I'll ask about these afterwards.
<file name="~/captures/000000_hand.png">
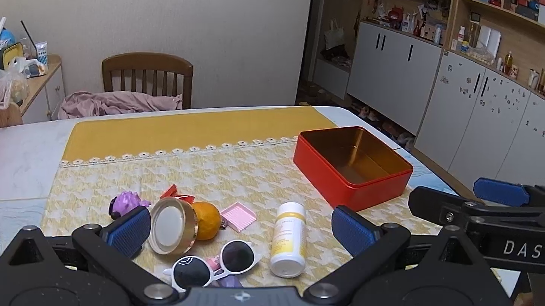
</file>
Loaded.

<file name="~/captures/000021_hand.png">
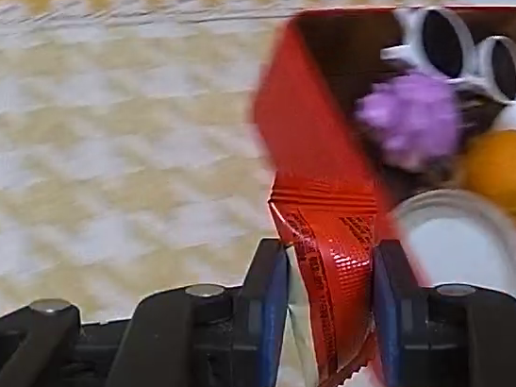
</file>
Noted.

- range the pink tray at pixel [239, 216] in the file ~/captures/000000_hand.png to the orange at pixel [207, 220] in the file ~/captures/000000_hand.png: 8.2 cm
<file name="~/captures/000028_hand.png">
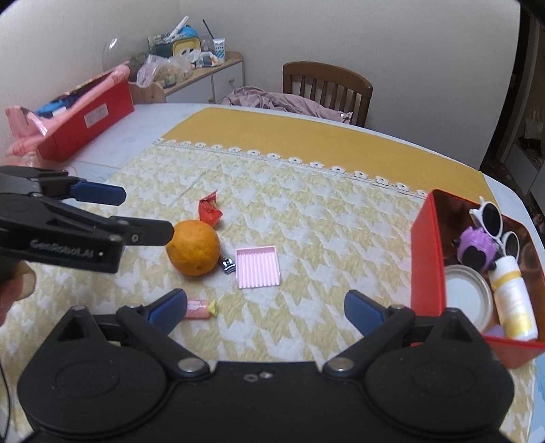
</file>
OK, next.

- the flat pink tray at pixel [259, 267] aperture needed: 4.5 cm
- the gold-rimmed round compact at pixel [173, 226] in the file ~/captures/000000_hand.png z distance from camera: 33.7 cm
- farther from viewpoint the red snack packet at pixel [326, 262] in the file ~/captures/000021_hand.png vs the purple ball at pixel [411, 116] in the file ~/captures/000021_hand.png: the purple ball
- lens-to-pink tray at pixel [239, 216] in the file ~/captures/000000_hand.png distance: 42.9 cm
